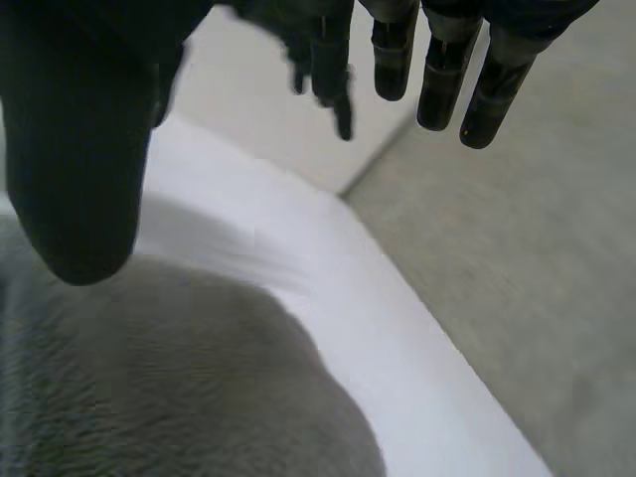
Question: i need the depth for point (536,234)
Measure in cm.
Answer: 63.6 centimetres

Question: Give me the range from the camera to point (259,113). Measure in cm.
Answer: 73.5 centimetres

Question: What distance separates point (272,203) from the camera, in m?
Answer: 0.643 metres

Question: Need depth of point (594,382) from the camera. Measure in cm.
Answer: 53.2 centimetres

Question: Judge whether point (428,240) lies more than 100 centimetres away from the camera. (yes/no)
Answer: No

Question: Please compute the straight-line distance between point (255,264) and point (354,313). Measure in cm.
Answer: 15.6 centimetres

